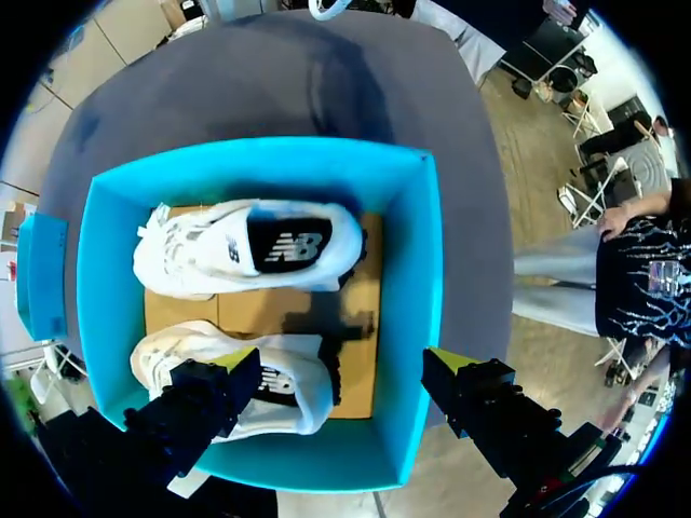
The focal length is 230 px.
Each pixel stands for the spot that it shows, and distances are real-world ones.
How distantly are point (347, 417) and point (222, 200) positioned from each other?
0.33 meters

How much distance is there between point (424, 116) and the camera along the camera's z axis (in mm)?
313

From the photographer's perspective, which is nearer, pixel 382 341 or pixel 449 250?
pixel 382 341

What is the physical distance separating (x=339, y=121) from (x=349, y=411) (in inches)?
16.49

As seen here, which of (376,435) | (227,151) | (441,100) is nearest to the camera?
(227,151)

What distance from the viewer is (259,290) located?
26.8 centimetres

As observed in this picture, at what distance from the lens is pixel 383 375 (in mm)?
240

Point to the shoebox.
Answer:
(416, 282)

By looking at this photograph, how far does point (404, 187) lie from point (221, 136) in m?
0.29

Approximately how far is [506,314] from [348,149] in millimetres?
350

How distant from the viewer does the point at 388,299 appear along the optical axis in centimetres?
25.3

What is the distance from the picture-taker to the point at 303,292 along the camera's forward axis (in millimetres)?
273

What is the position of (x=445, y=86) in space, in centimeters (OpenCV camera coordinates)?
(20.7, -36.2, 32.7)

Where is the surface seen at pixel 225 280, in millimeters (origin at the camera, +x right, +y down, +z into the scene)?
(-95, 13, 165)

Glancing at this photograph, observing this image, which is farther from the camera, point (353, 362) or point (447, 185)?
point (447, 185)

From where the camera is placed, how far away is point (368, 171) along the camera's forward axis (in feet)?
0.59

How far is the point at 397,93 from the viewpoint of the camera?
313 mm

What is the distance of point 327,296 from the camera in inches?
10.84
